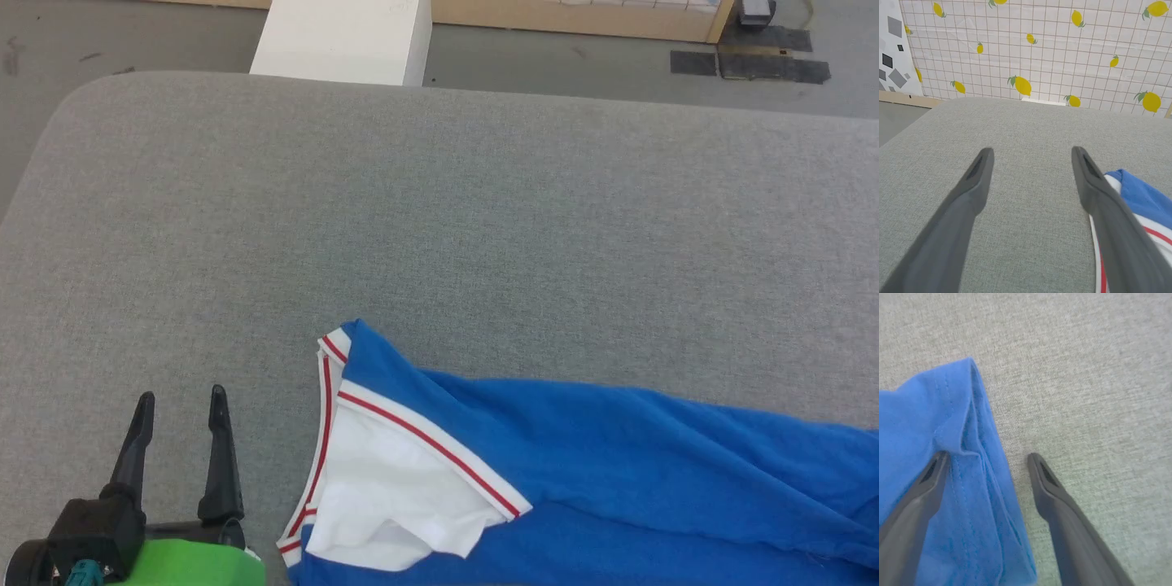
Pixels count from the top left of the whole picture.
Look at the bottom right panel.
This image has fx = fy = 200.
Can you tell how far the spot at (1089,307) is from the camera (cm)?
11.7 cm
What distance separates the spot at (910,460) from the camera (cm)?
9.9 cm
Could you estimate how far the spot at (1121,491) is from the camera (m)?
0.103 m
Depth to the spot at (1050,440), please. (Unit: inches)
4.1 in
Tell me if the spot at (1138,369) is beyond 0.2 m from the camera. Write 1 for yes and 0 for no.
0
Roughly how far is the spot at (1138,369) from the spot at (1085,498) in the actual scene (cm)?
6.9 cm
